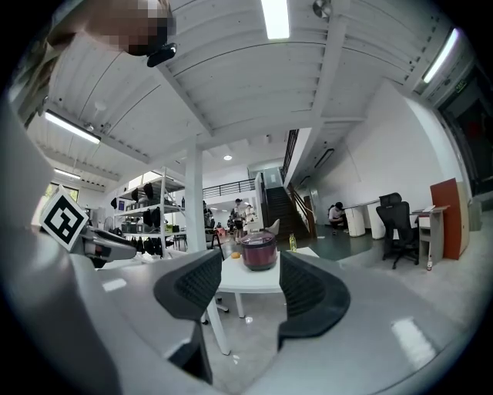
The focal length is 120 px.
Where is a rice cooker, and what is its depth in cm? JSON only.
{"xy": [259, 251], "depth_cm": 65.7}
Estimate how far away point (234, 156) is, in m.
7.58
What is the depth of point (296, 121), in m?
1.75
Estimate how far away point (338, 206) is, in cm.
284.8
